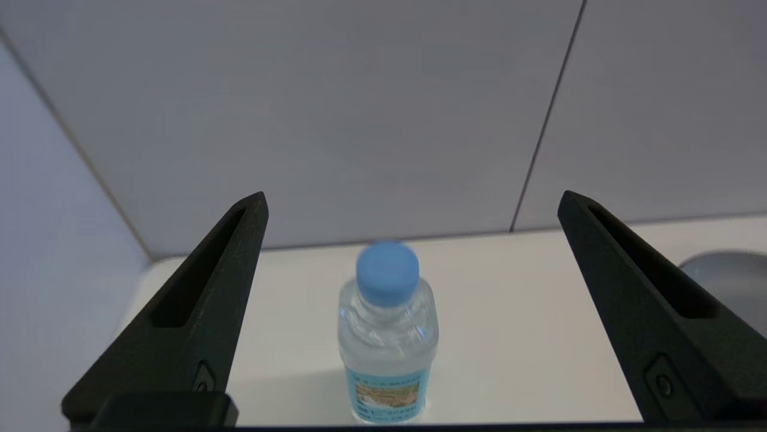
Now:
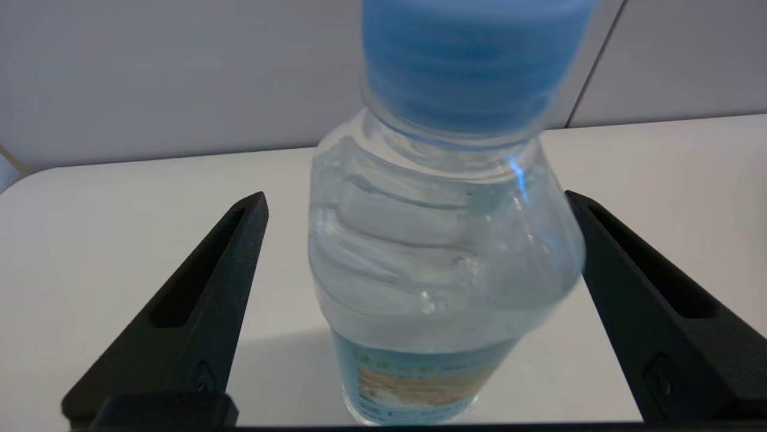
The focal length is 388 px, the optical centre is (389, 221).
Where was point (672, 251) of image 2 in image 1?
[572, 324]
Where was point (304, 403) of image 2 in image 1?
[332, 411]
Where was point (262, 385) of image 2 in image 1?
[308, 400]
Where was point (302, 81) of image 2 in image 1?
[335, 209]
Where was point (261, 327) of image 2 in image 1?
[307, 366]
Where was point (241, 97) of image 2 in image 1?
[297, 218]
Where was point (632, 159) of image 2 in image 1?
[558, 256]
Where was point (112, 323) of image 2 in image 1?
hidden
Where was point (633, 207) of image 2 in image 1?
[552, 293]
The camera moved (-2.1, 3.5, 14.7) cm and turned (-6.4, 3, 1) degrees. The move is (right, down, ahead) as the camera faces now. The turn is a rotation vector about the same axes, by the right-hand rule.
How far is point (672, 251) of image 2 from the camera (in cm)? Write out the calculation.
In image 1: (572, 324)
Lens distortion: small
With the camera's turn undone = (572, 324) rotated by (6.4, -3, -1) degrees = (545, 274)
Parallax in x = 545 - 672 = -127 px
Pixels from centre = 545 - 389 = 156 px
Depth = (focal length * move right - pixels from centre * move ahead) / parallax = (388 * (-2.1) - 156 * 14.7) / (-127) = (-814.8 - 2293.2) / (-127) = -3108 / (-127) = 24.5 cm
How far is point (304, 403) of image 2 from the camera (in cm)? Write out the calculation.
In image 1: (332, 411)
Lens distortion: small
With the camera's turn undone = (332, 411) rotated by (6.4, -3, -1) degrees = (317, 362)
Parallax in y = 362 - 403 = -41 px
Pixels from centre = 362 - 221 = 141 px
Depth = (focal length * move down - pixels from centre * move ahead) / parallax = (388 * 3.5 - 141 * 14.7) / (-41) = (1358 - 2072.7) / (-41) = -714.7 / (-41) = 17.4 cm
